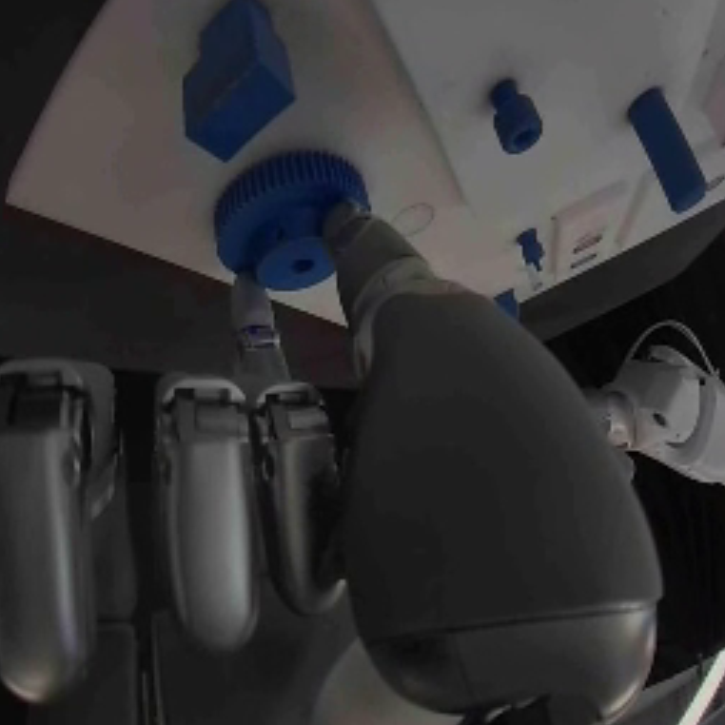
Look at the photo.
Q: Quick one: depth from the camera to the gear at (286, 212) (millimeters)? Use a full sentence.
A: The gear at (286, 212) appears at a camera distance of 122 millimeters.
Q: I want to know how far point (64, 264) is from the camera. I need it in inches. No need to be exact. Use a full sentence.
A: The camera is separated from point (64, 264) by 5 inches.
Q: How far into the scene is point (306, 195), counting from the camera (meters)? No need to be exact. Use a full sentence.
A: Seen from the camera, point (306, 195) lies at a depth of 0.12 meters.
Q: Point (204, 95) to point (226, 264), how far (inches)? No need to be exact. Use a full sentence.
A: The real-world distance between point (204, 95) and point (226, 264) is approximately 3 inches.
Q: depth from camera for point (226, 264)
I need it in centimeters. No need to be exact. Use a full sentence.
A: The depth of point (226, 264) is 13 centimeters.
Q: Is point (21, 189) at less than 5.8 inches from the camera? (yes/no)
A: Yes
